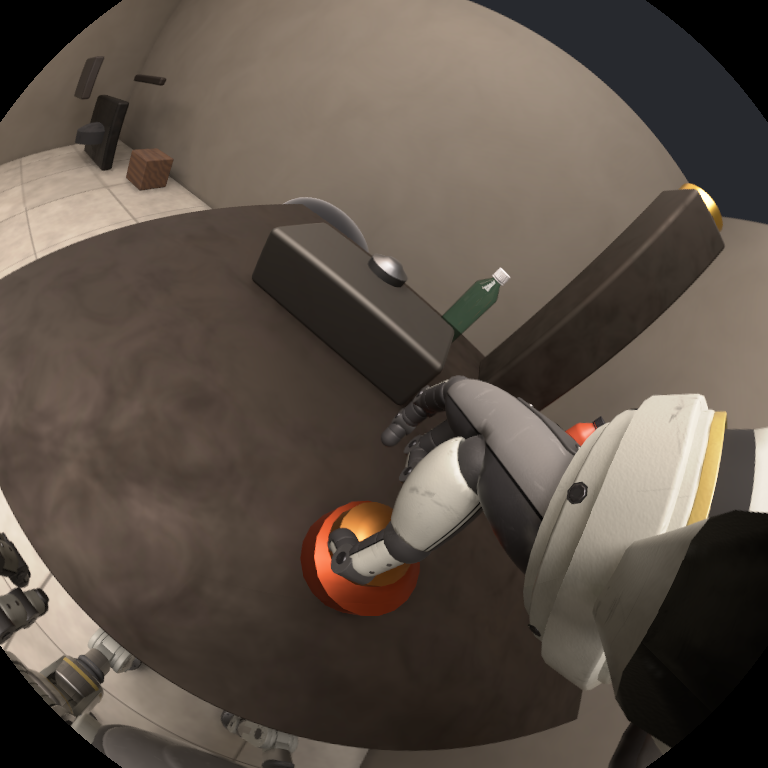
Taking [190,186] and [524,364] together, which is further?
[190,186]

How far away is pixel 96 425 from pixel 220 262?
25.1cm

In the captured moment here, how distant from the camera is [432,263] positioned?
1156mm

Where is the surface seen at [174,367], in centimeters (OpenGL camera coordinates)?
(-17.7, 1.4, -19.0)

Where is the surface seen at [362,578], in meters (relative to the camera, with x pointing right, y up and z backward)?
(-0.008, -0.077, -0.092)

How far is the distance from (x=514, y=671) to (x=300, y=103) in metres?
1.953

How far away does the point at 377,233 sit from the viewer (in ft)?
3.796

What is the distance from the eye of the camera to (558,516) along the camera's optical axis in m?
0.037

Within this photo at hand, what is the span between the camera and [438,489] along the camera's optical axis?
0.073 meters

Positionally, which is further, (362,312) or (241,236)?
(241,236)

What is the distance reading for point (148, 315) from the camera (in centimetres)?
19.4

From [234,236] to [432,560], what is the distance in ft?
1.605

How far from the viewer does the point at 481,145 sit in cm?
79.8

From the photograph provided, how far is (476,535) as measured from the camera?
28.2 centimetres

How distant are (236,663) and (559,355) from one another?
535 millimetres

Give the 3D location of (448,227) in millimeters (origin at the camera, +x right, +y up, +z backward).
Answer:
(275, 668, -1046)

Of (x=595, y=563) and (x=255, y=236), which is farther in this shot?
(x=255, y=236)

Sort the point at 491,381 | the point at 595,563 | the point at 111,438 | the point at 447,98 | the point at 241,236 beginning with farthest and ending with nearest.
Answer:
1. the point at 447,98
2. the point at 491,381
3. the point at 241,236
4. the point at 111,438
5. the point at 595,563

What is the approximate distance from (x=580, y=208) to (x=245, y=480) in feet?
4.438

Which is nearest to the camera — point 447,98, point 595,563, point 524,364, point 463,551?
point 595,563

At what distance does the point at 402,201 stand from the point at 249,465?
1223 millimetres

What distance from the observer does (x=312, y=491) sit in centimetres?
20.9

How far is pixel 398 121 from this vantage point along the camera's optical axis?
0.830 meters
